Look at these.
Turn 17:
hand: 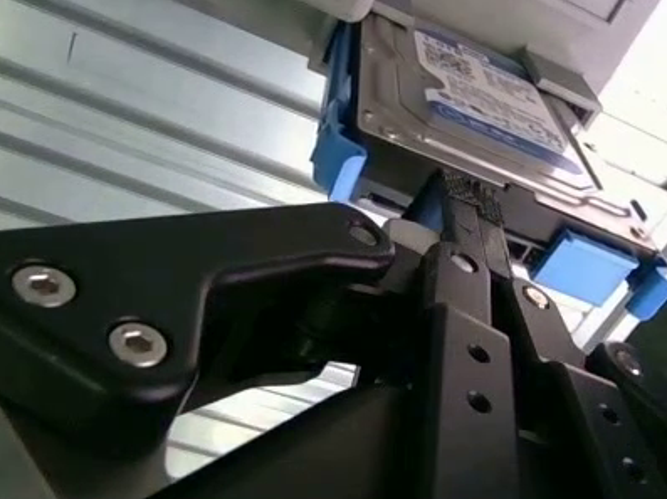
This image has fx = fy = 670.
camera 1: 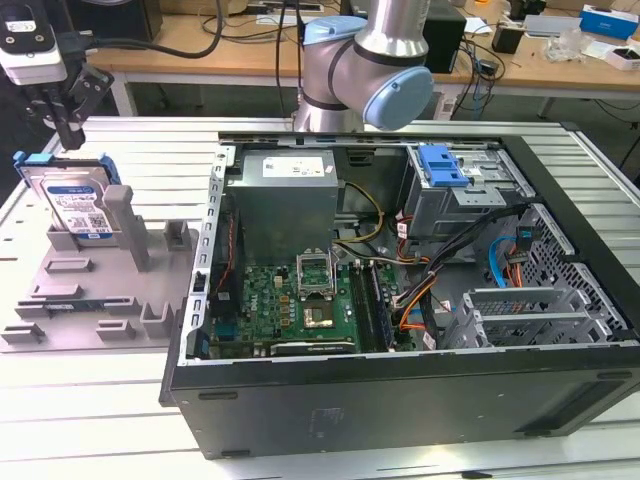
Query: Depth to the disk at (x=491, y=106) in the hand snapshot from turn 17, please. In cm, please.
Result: 23.5 cm.
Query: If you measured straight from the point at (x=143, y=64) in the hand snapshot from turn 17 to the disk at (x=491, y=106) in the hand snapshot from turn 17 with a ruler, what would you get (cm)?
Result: 18.2 cm.
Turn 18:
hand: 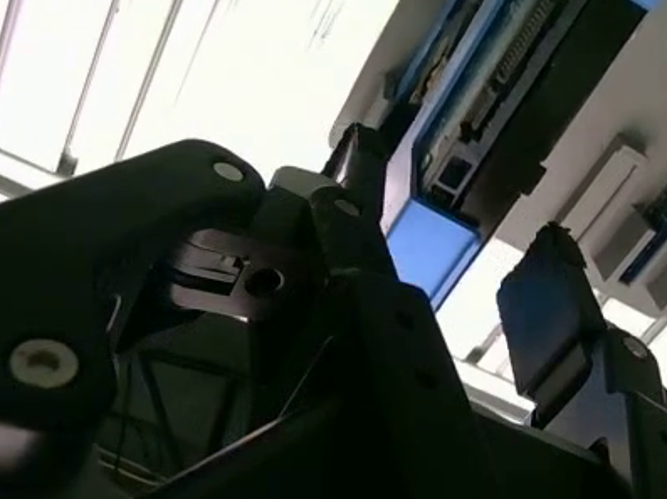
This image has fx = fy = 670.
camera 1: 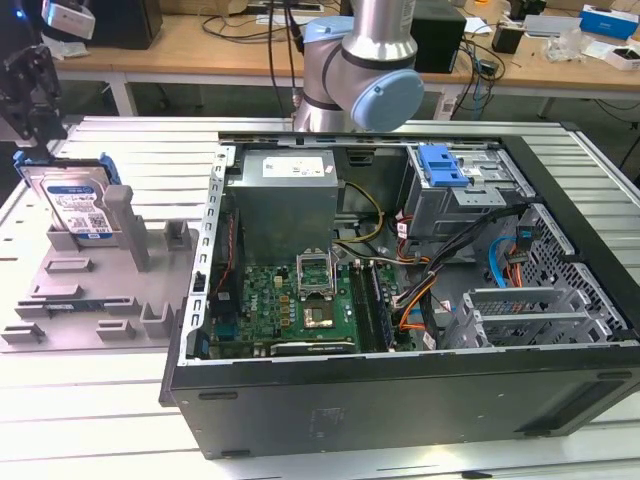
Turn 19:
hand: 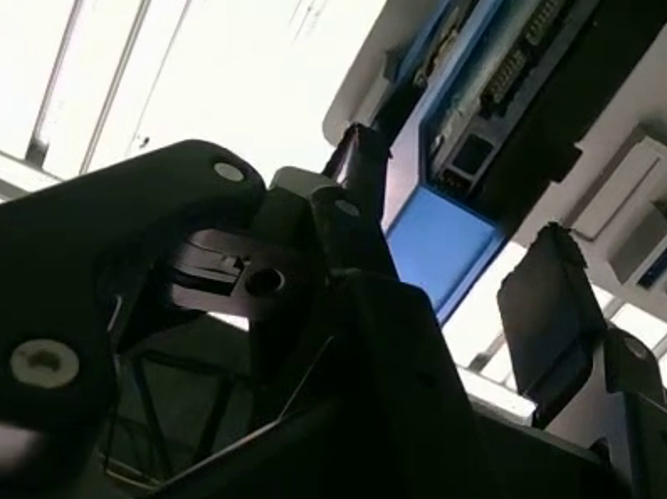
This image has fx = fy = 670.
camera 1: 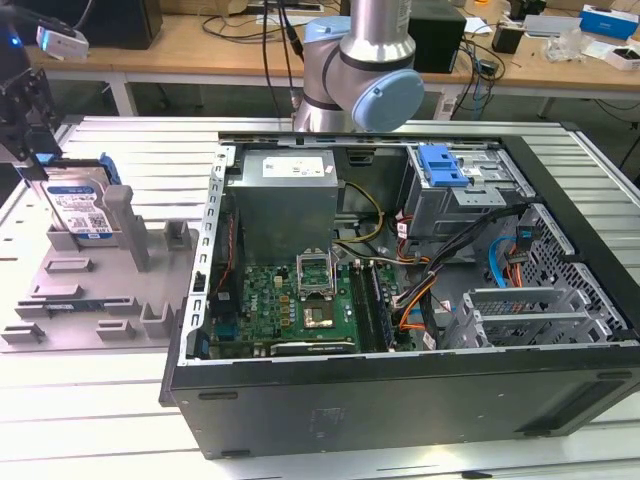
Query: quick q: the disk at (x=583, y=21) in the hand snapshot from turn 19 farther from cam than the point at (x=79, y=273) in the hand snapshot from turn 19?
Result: Yes.
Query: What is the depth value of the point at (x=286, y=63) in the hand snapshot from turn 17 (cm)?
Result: 32.9 cm.
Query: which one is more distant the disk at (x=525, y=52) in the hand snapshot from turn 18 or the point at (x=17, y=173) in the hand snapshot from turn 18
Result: The point at (x=17, y=173) in the hand snapshot from turn 18.
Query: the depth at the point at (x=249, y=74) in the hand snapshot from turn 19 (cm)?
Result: 29.2 cm.
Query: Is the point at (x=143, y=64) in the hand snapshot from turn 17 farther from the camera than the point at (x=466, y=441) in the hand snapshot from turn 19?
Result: Yes.
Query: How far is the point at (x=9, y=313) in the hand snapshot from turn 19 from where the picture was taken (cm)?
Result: 6.9 cm.
